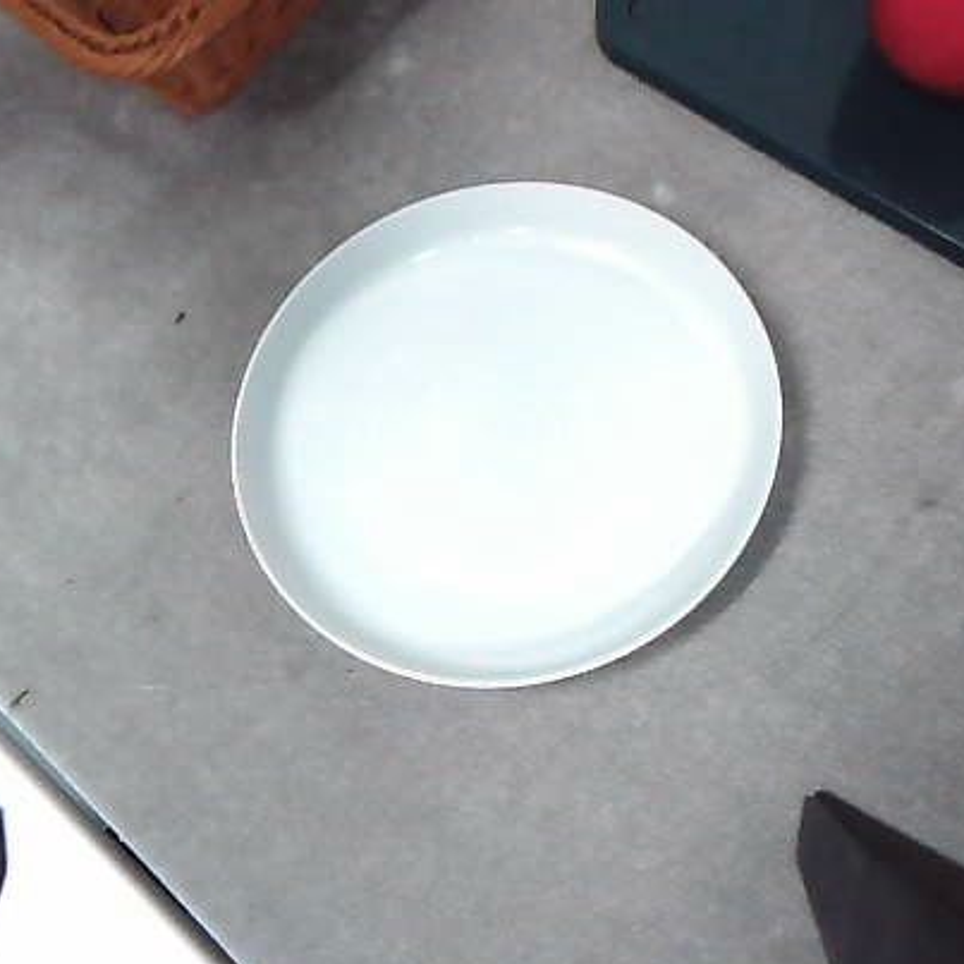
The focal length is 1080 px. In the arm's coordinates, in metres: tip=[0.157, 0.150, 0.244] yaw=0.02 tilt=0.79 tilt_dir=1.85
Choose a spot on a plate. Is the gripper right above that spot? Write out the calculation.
Plate: at (508, 417)
Where the gripper would land: (582, 944)
Offset right in the picture ≈ -0.015 m
Offset up in the picture ≈ 0.174 m
Picture right, in the arm's axes = (cos(yaw), sin(yaw)) = (cos(0.02), sin(0.02)) = (1.000, 0.020)
Picture up, in the arm's axes = (-sin(yaw), cos(yaw)) = (-0.020, 1.000)
Move = offset right × picture right + offset up × picture up = -0.015 × (1.000, 0.020) + 0.174 × (-0.020, 1.000) = (-0.018, 0.174) m
New position = tip + move = (0.157, 0.150) + (-0.018, 0.174) = (0.139, 0.324) m
Length of the move = √((-0.018)² + 0.174²) = 0.175 m
Lined up (within 0.02 m)? 0.175 ≥ 0.02, so no
